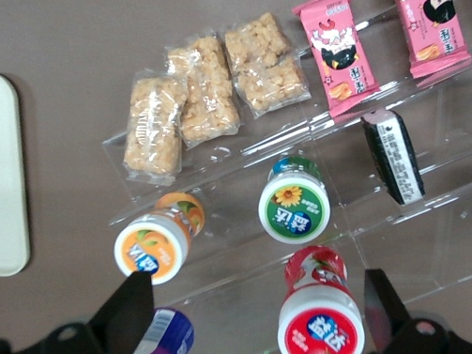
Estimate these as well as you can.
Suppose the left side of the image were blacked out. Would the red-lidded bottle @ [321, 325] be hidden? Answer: no
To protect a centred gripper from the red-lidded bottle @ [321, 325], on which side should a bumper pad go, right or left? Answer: right
